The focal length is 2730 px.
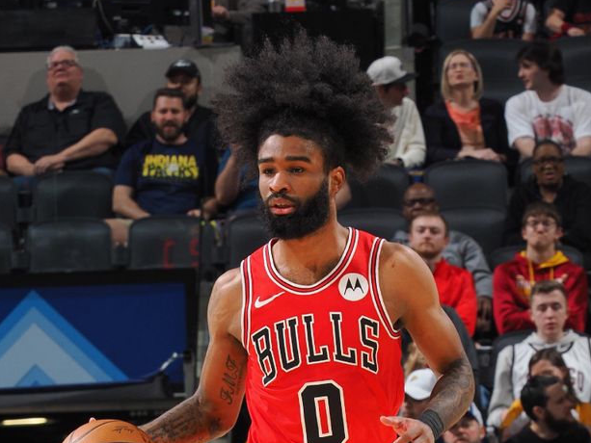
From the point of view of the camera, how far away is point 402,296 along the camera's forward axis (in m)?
8.73

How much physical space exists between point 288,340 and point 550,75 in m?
12.7

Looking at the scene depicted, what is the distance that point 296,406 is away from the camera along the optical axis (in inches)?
337

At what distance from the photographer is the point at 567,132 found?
20.9 meters

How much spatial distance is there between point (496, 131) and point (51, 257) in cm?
431

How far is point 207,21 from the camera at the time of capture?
23568mm

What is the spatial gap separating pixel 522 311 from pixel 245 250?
1.97 meters

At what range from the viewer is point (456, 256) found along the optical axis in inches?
712

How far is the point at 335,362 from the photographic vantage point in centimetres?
851

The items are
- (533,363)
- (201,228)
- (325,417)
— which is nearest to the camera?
(325,417)

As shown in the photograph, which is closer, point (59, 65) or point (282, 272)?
point (282, 272)

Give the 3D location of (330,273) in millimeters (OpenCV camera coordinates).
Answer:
(111, 165, 8733)

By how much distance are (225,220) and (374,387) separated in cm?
1043

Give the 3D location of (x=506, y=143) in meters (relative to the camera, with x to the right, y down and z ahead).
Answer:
(1.64, -0.60, 21.22)

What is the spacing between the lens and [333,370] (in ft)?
28.0

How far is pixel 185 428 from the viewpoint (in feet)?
29.6

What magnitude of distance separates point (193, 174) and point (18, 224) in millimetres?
1349

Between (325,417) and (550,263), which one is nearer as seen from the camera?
(325,417)

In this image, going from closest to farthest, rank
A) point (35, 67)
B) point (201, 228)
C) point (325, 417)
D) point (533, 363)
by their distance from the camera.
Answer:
point (325, 417), point (533, 363), point (201, 228), point (35, 67)

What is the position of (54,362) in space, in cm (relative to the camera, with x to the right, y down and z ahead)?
(-148, 87, 1684)

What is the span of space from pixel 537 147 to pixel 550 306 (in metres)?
2.99

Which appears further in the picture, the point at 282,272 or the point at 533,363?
the point at 533,363

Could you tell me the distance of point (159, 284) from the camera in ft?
56.1
